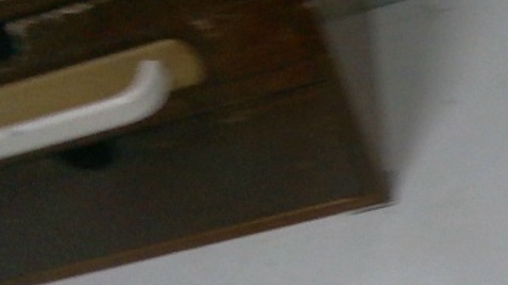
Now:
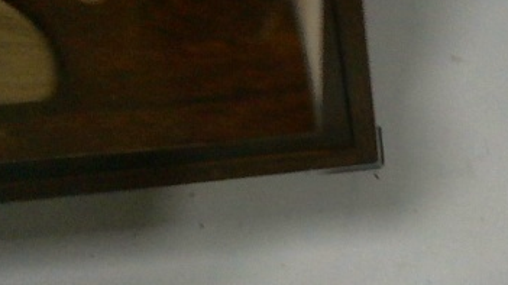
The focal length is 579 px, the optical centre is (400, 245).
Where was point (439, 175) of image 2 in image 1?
[433, 207]
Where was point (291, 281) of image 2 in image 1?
out of view
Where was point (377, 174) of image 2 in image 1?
[388, 211]
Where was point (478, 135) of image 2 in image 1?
[464, 169]
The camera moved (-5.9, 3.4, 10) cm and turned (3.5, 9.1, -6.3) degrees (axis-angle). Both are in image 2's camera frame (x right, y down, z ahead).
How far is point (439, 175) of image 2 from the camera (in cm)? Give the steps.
Same point in image 1: (433, 207)
Lens distortion: small
With the camera's turn undone = (433, 207) rotated by (-3.5, -9.1, 6.3) degrees = (343, 241)
Parallax in x = 343 - 439 = -96 px
Pixels from centre = 343 - 400 = -57 px
Depth = (focal length * move right - pixels from centre * move ahead) / parallax = (579 * (-5.9) - (-57) * 10) / (-96) = (-3416.1 - (-570)) / (-96) = -2846.1 / (-96) = 29.6 cm
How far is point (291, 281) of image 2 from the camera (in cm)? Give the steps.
Same point in image 1: out of view, so can't triangulate
Depth by eye: about 26.2 cm
